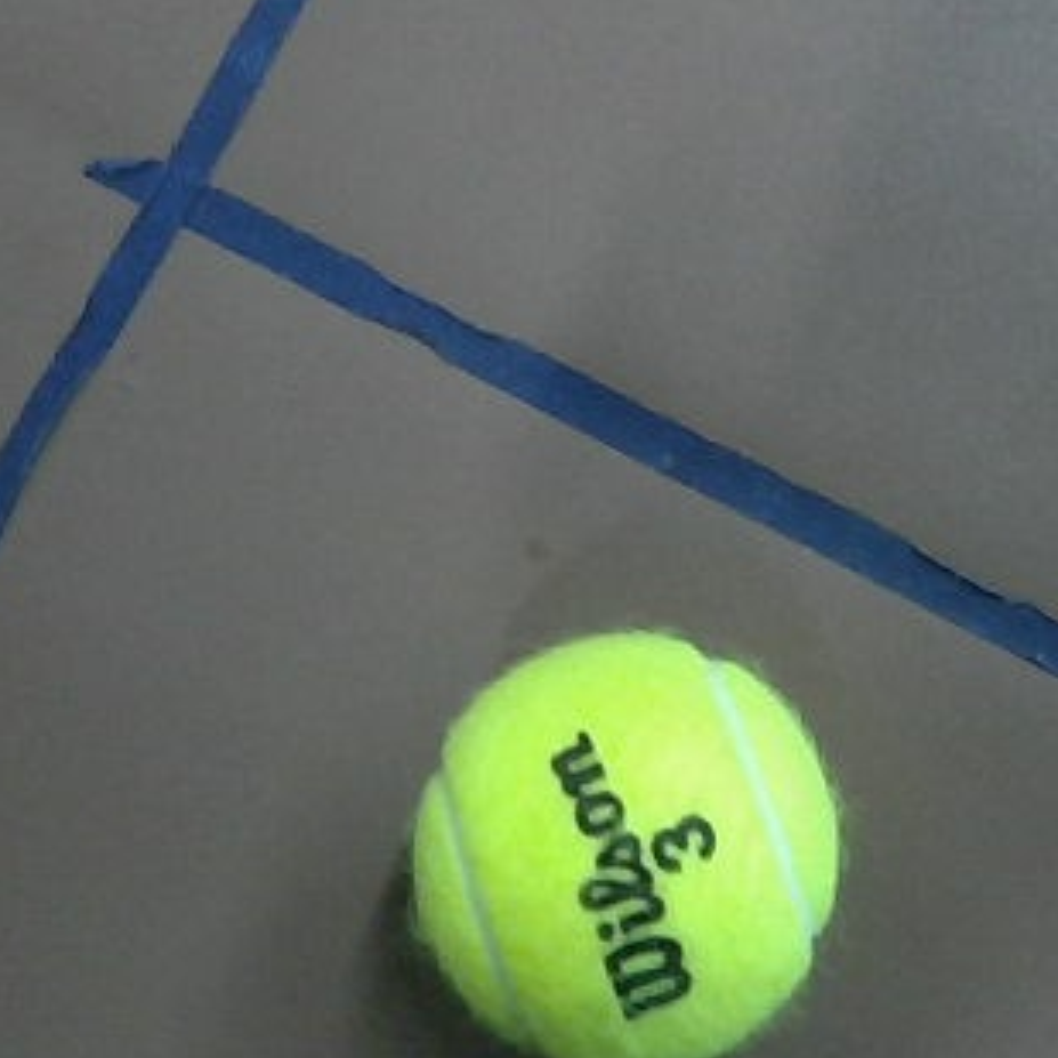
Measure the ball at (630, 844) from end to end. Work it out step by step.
True span: about 6.6 cm
Edges: (544, 1056), (709, 654)
Apparent span = sqrt((709 - 544)^2 + (1056 - 654)^2) = 435 px
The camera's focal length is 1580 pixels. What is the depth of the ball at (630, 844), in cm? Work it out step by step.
Depth = focal length * true span / apparent span = 1580 * 6.6 / 435 = 24.0 cm
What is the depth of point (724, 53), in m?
0.31
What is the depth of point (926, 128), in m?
0.31
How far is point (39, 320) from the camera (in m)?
0.32
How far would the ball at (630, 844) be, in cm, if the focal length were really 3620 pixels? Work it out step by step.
Depth = focal length * true span / apparent span = 3620 * 6.6 / 435 = 54.9 cm
